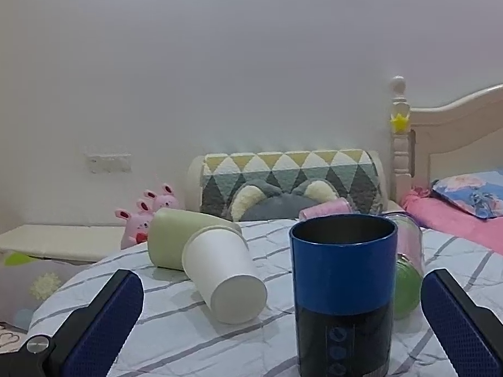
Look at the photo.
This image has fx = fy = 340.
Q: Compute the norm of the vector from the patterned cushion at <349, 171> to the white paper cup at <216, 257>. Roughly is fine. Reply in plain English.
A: Estimated: 987 mm.
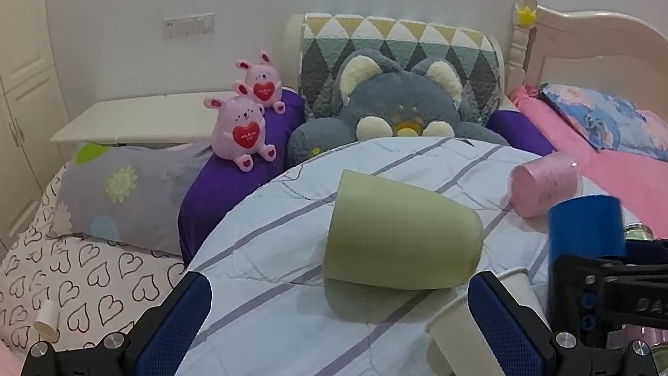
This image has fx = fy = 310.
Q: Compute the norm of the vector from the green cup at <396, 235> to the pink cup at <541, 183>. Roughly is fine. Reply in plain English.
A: Estimated: 181 mm.
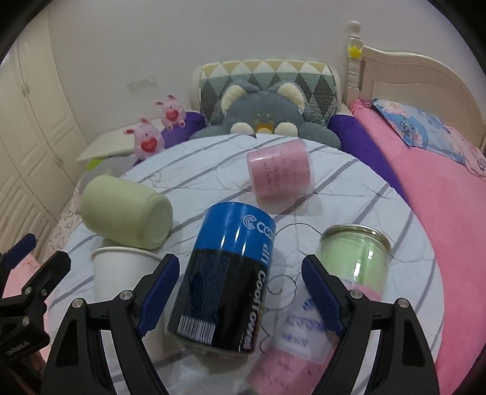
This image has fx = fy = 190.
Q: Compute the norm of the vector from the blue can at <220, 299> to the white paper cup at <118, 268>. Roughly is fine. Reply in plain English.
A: Estimated: 80 mm.
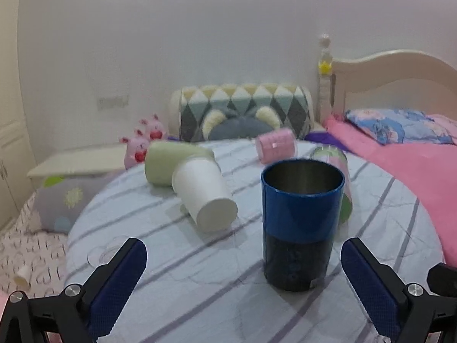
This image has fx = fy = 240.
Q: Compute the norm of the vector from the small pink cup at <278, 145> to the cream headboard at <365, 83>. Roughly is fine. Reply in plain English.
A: Estimated: 1140 mm.
